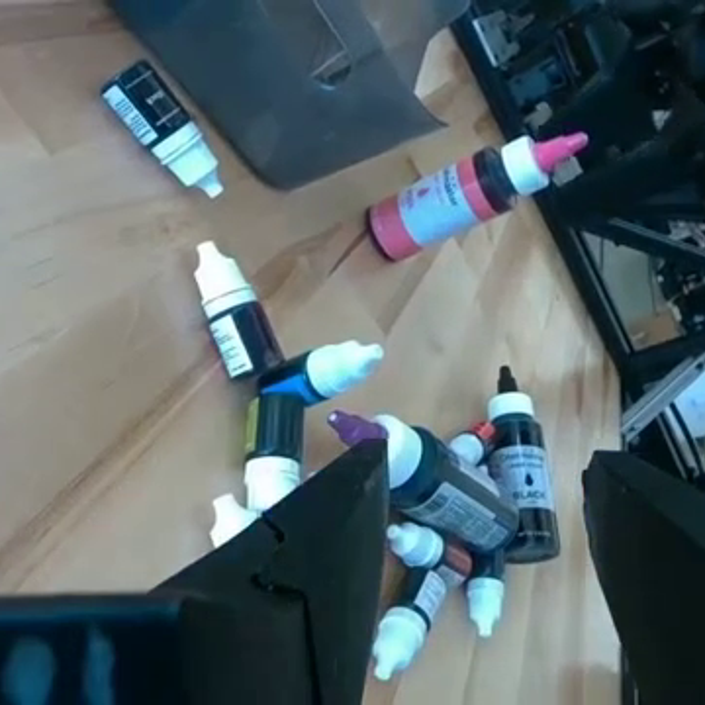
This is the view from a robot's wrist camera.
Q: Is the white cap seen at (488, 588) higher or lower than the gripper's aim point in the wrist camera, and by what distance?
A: Down by 0.114m
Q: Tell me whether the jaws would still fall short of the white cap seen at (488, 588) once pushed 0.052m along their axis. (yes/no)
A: Yes
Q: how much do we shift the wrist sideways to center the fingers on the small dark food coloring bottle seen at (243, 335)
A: Left by 0.064m
